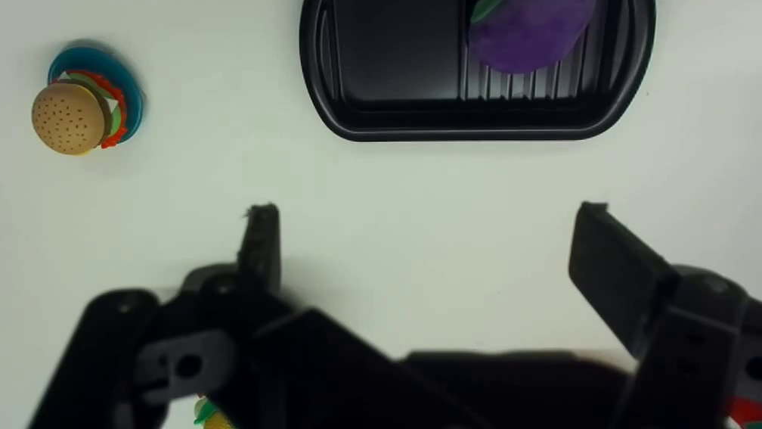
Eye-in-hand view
The toy burger, when compared with the tray at (397,35) in the photo, sits on the left.
Looking at the image, the tray at (397,35) is positioned relative to the toy burger in this vertical direction: up.
